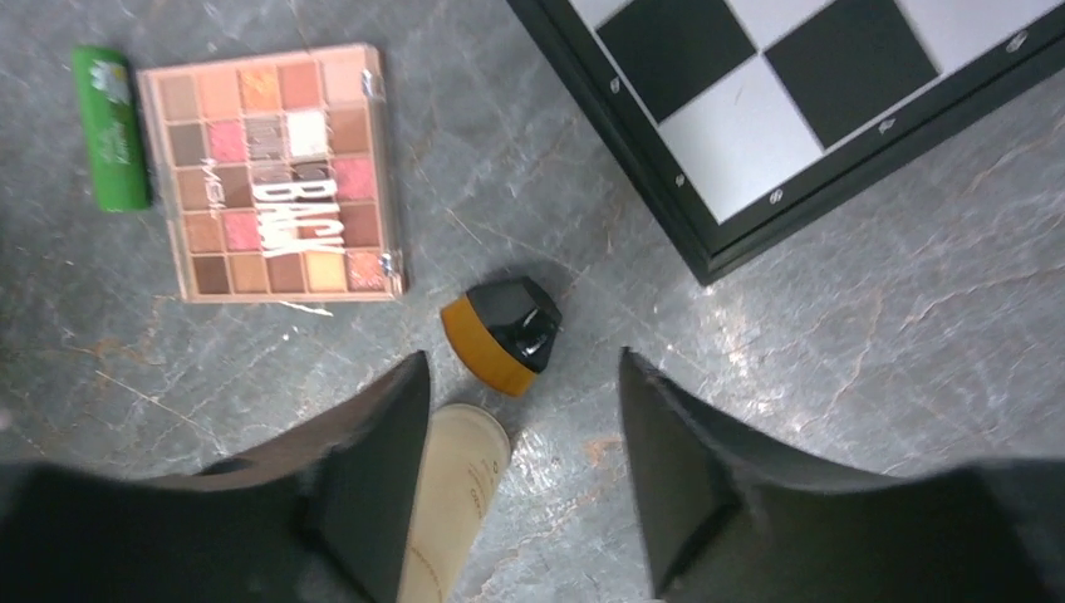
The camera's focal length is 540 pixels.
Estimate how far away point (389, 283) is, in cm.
22.7
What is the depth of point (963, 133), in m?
0.18
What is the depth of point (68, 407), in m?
0.29
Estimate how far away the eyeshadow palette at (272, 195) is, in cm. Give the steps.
Actual size ≈ 10.2 cm
Edge pixels: (258, 56), (284, 301)
Size in pixels = √((284 - 258)² + (301 - 56)²) = 246 px
Distance from the camera = focal length · actual size / size in pixels = 540 · 10.2 / 246 = 22.4 cm
